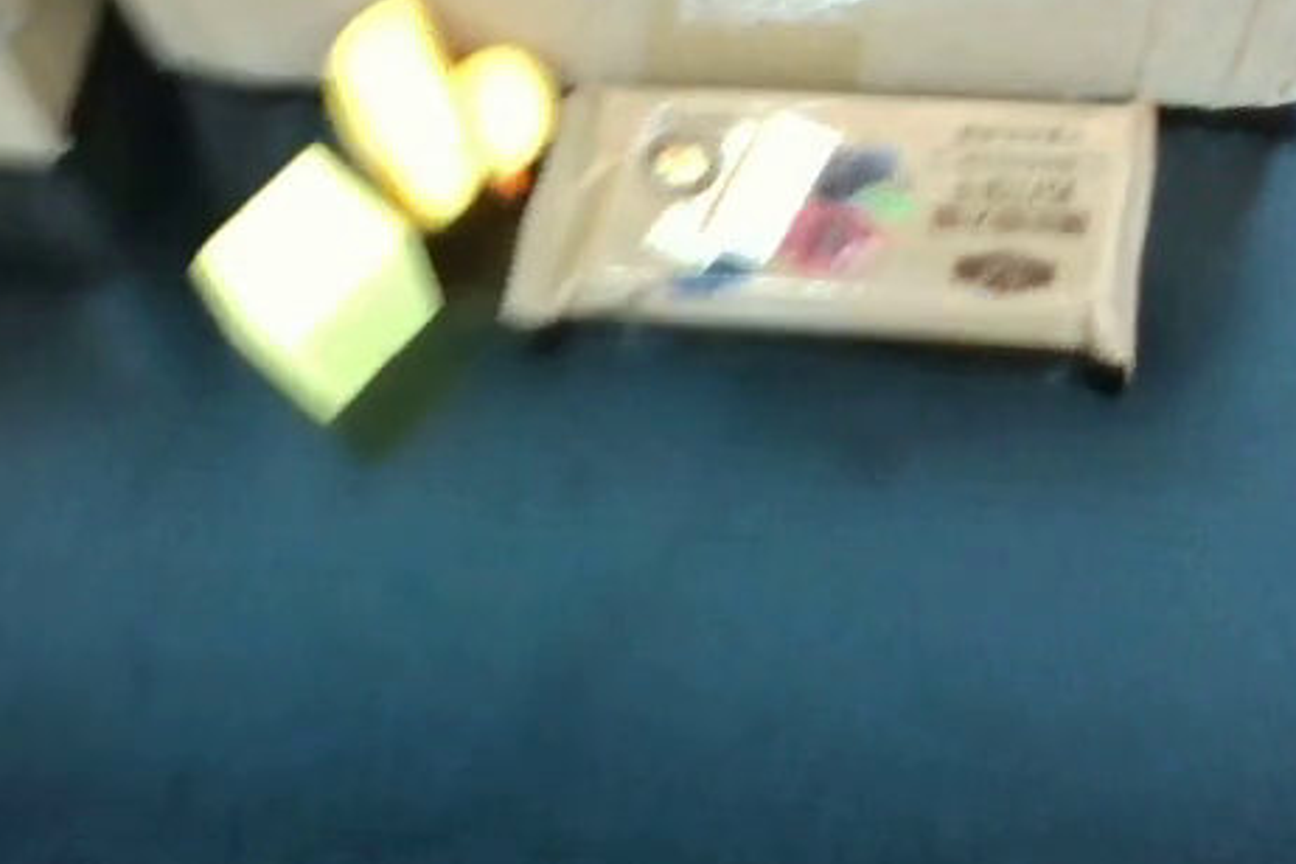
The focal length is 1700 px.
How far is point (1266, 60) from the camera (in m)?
0.374
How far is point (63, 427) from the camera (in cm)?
41.7
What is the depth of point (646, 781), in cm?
35.4
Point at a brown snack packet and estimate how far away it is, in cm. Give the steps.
Position in the image: (972, 223)
Edges: (534, 193), (1144, 239)
Apparent span = √((1144 - 534)² + (239 - 193)²) = 612 px
True span ≈ 13.5 cm
Depth = focal length × true span / apparent span = 1700 × 13.5 / 612 = 37.5 cm
